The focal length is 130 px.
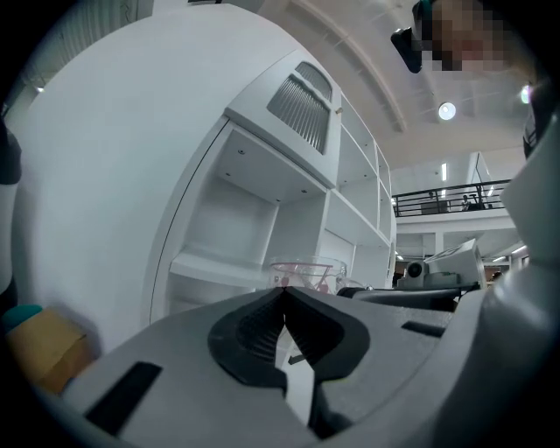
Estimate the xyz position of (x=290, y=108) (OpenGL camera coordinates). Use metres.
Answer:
(0.022, 0.285, -0.266)

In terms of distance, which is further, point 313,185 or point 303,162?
point 313,185

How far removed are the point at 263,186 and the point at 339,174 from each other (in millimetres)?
526

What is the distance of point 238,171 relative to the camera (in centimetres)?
33.1

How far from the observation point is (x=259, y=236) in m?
0.478

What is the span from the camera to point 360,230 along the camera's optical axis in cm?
56.1

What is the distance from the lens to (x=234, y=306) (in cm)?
6.8

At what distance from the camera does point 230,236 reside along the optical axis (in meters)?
0.421

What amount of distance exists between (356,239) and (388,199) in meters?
0.380

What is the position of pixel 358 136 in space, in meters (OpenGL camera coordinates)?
(0.501, 0.562, -0.698)

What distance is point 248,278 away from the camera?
21.0 centimetres

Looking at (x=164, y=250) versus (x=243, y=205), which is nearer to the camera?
(x=164, y=250)

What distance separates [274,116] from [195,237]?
0.382 meters

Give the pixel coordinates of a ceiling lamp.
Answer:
(447, 111)

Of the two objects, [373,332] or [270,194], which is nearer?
[373,332]

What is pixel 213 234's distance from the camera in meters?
0.392

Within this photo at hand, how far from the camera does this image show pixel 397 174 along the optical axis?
3235 mm

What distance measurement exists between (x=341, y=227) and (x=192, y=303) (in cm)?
66.7
